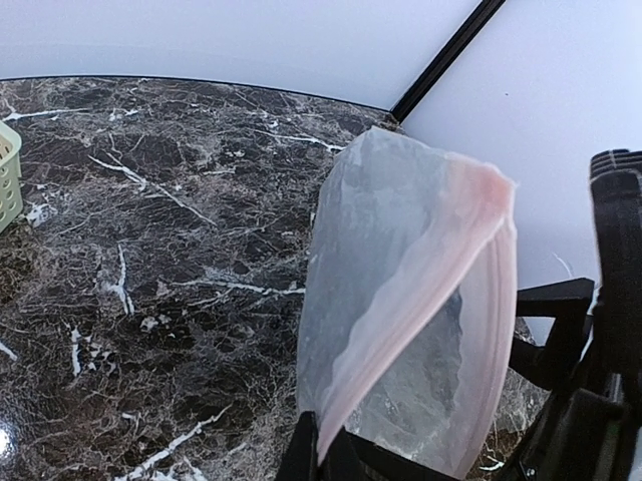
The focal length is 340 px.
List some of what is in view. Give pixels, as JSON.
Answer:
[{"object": "pinkish zipper", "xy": [421, 291]}, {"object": "bag", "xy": [401, 251]}]

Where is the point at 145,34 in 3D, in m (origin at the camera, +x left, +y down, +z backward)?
(0.246, -0.306, -0.404)

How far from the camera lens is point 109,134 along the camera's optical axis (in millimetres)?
351

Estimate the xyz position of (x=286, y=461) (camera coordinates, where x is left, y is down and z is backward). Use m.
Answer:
(0.006, 0.048, -0.065)

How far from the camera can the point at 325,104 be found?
0.632 m

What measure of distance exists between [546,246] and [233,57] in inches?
26.92

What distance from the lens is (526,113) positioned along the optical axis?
0.585m

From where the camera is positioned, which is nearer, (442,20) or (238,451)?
(238,451)

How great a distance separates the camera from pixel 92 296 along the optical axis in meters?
0.253

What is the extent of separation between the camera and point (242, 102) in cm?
50.6

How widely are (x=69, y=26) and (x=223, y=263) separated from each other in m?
0.402

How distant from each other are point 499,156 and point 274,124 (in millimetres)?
479

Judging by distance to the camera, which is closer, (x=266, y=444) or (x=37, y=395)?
(x=37, y=395)

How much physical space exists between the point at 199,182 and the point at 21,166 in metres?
0.211

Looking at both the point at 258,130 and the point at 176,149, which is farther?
the point at 258,130

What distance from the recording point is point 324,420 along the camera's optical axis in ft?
0.263

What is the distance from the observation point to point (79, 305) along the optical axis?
243 millimetres

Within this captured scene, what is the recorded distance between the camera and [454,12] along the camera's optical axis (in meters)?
0.595
